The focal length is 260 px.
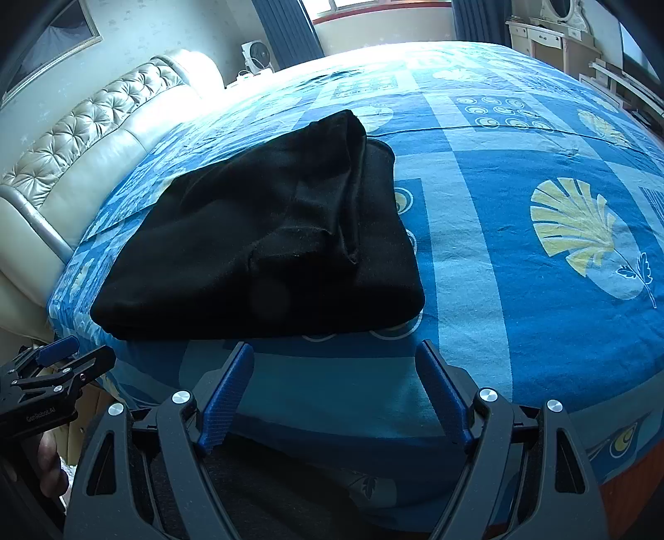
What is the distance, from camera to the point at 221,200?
0.199 m

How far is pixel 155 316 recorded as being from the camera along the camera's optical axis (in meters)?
0.135

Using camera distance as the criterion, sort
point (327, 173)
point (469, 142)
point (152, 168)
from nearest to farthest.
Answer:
point (327, 173)
point (469, 142)
point (152, 168)

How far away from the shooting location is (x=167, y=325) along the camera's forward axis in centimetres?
14.0

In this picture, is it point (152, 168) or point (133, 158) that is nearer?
point (152, 168)

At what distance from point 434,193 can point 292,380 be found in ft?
0.582

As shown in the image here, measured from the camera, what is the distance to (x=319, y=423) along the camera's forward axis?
12.2cm

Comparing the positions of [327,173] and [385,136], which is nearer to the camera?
[327,173]

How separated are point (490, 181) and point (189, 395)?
252mm

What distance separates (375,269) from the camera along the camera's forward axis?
0.122 meters

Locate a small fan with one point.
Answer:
(257,54)

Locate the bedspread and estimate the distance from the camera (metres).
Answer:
(519,291), 0.125 metres

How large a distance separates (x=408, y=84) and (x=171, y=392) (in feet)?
2.003

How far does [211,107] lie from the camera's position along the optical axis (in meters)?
1.019

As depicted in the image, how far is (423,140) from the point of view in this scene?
0.246m

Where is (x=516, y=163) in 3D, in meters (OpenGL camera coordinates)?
(0.179, 0.113, -0.186)

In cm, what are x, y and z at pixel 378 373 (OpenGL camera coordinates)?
(2.3, -5.1, -12.8)

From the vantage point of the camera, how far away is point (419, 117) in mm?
283

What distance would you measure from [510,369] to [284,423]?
128mm
